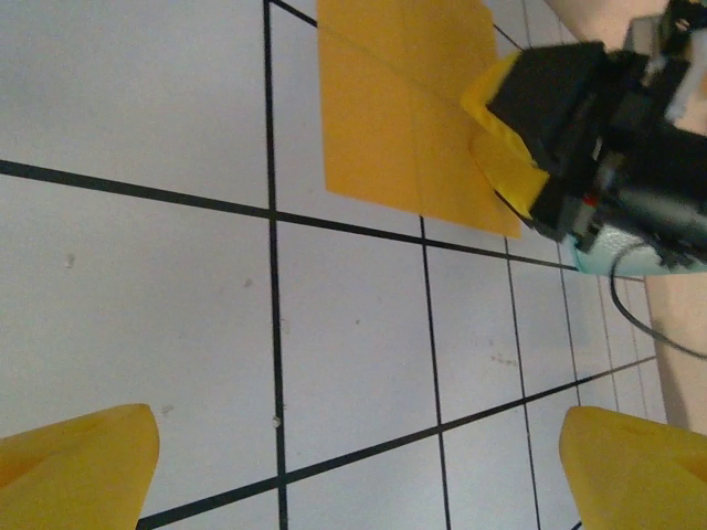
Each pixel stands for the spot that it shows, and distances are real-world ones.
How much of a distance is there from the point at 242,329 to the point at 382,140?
0.130 meters

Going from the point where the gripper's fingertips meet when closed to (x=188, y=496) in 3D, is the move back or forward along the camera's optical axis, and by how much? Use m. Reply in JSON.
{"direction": "forward", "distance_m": 0.041}

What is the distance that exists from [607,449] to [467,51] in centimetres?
31.2

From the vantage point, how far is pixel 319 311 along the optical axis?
0.602ft

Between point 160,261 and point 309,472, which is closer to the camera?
point 160,261

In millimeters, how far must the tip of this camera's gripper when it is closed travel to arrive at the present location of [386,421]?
114

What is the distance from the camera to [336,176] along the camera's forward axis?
203 mm

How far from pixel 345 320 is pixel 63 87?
0.427ft

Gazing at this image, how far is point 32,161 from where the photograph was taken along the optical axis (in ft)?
0.394

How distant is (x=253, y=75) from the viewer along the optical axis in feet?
0.586

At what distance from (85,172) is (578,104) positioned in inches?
8.09

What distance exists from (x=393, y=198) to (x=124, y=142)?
5.20 inches

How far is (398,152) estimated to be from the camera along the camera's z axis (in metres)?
0.240

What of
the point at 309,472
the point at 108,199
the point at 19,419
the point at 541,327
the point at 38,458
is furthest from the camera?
the point at 541,327

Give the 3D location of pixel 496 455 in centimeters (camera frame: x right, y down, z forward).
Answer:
(8.7, 11.3, 26.1)

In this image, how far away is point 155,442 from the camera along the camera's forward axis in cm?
9.4

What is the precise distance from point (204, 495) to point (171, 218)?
0.297 ft

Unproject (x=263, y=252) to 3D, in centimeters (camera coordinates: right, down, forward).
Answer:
(-3.4, -0.6, 16.9)

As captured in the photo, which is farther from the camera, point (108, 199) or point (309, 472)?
point (309, 472)

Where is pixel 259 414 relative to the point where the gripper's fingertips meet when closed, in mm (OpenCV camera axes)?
(-35, 19, 63)

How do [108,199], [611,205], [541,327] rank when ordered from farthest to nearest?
1. [541,327]
2. [611,205]
3. [108,199]

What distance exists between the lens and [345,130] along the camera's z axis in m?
0.213

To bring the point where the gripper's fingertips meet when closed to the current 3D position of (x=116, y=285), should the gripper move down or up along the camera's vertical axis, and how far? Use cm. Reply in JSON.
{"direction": "up", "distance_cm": 2.9}

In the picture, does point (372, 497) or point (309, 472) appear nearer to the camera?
point (309, 472)

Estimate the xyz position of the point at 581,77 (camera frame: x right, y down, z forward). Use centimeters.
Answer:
(10.6, -8.8, 20.0)

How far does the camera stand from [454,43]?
30.8 cm

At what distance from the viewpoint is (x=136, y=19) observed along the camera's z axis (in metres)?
0.147
